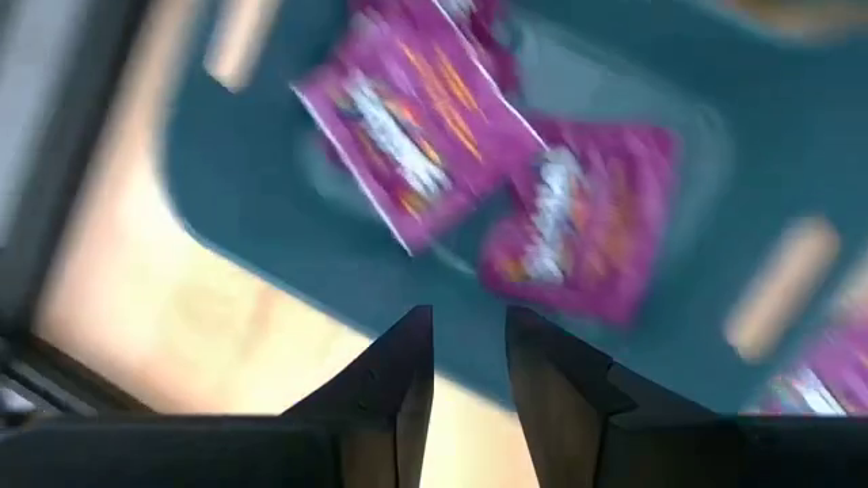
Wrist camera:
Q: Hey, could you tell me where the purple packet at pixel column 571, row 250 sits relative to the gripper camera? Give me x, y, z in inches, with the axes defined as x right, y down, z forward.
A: (2.3, 0.0, 7.6)
